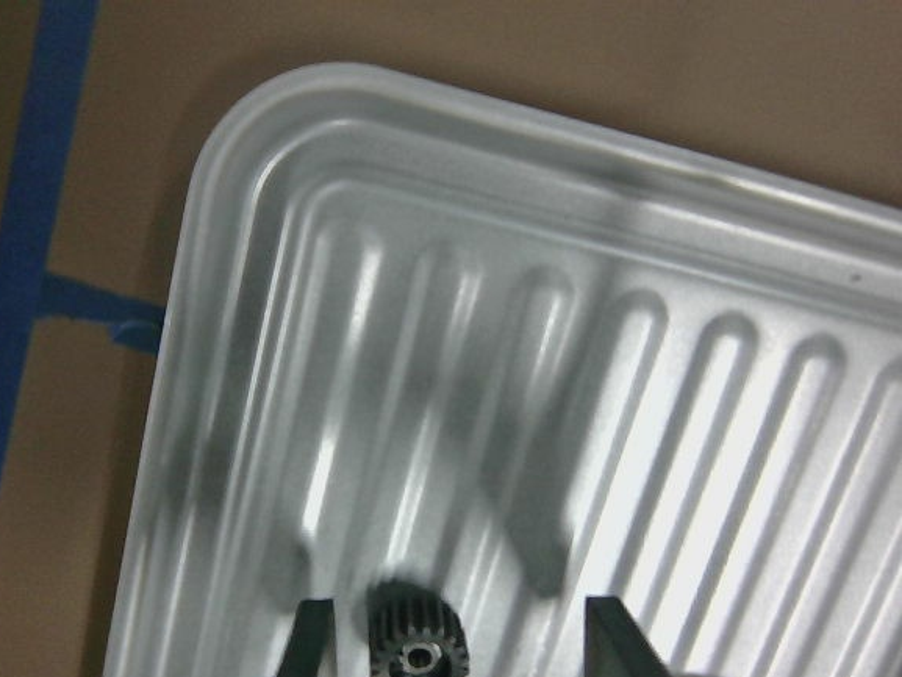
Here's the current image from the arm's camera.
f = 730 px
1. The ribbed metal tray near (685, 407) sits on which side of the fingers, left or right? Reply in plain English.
Aligning the TCP with the ribbed metal tray near (685, 407) requires a shift to the right.
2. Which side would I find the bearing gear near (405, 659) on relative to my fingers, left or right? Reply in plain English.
With the gripper as reference, the bearing gear near (405, 659) sits to the left.
